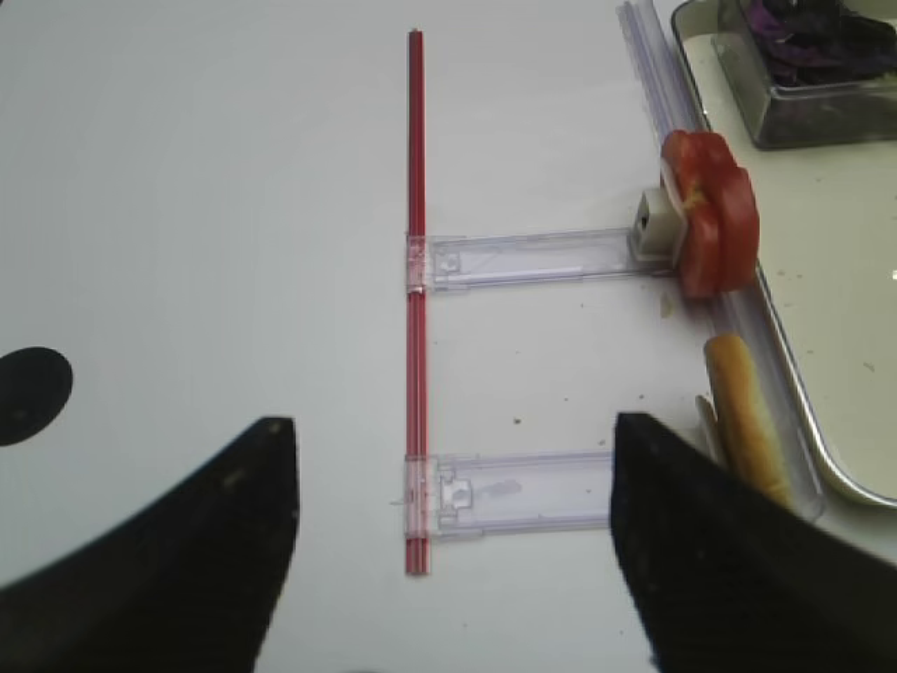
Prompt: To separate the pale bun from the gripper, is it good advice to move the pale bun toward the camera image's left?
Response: no

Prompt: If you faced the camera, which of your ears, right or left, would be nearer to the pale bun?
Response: left

